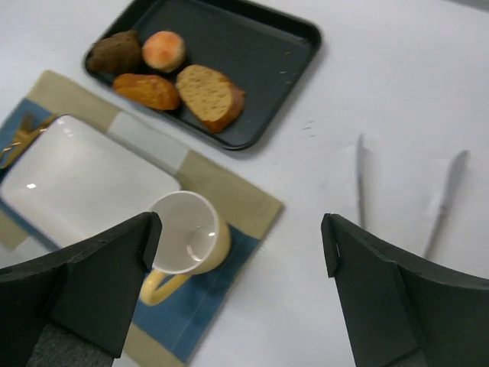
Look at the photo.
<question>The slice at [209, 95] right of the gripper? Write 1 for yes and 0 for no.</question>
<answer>0</answer>
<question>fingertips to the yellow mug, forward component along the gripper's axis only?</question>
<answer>around 3.8in</answer>
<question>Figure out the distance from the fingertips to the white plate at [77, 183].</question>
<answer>around 14.6in</answer>
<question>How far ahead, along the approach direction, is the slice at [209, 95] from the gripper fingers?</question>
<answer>around 11.5in</answer>
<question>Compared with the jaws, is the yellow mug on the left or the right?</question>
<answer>left</answer>
